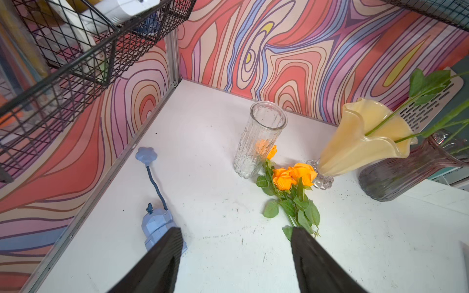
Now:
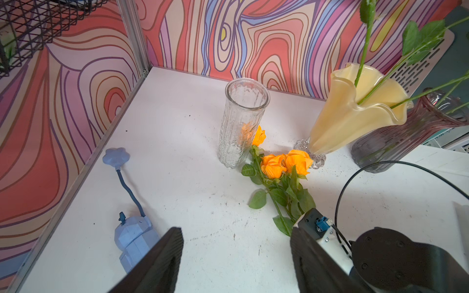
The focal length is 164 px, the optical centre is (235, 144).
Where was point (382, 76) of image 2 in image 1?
[390, 112]
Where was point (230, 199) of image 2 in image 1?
[241, 206]
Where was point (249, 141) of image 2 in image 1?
[264, 156]
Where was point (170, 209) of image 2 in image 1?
[188, 208]
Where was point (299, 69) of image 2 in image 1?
[314, 95]
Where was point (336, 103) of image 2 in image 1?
[346, 132]
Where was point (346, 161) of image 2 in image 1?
[353, 186]
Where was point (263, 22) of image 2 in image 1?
[285, 51]
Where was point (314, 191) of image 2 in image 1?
[320, 210]
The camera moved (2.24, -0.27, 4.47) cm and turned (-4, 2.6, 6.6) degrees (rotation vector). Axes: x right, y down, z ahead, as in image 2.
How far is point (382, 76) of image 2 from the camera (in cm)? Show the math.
In image 1: (390, 112)
Lens distortion: small
Without the rotation = (390, 112) rotated by (4, -2.6, -6.6) degrees = (374, 85)
Disparity in y = 85 - 76 = 9 px, too small to triangulate
Depth by eye ≈ 33.1 cm
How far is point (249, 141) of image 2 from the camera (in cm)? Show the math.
In image 1: (264, 156)
Lens distortion: small
Without the rotation = (264, 156) rotated by (4, -2.6, -6.6) degrees = (257, 142)
Disparity in x = 257 - 249 = 8 px, too small to triangulate
Depth by eye ≈ 34.3 cm
